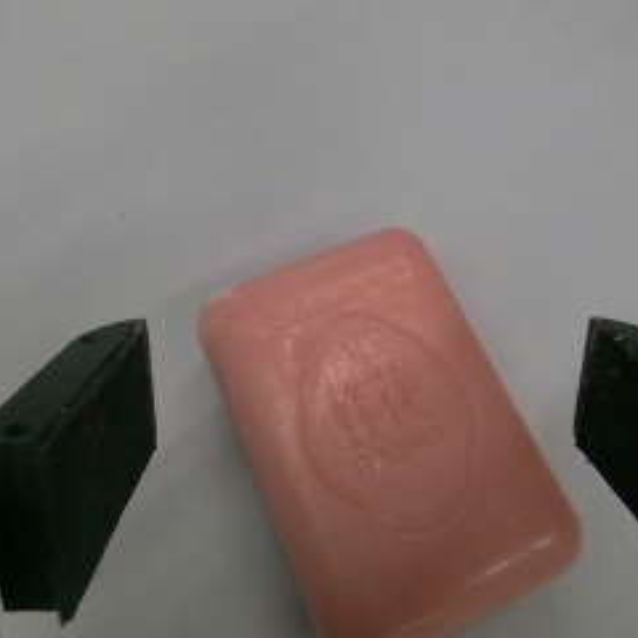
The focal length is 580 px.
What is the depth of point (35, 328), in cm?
14.3
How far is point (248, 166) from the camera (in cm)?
16.1
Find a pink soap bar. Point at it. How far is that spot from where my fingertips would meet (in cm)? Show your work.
Where the fingertips would meet: pixel (355, 357), depth ≈ 11.4 cm
Pink soap bar: pixel (424, 519), depth ≈ 10.5 cm
Ahead = object depth - fingertip depth = 10.5 - 11.4 = -0.9 cm
Right of the fingertips ≈ 1.2 cm
Down from the fingertips ≈ 2.9 cm
Total distance = sqrt(ahead^2 + right^2 + down^2) = sqrt((-0.9)^2 + 1.2^2 + 2.9^2) = 3.3 cm
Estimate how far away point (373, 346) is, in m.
0.115
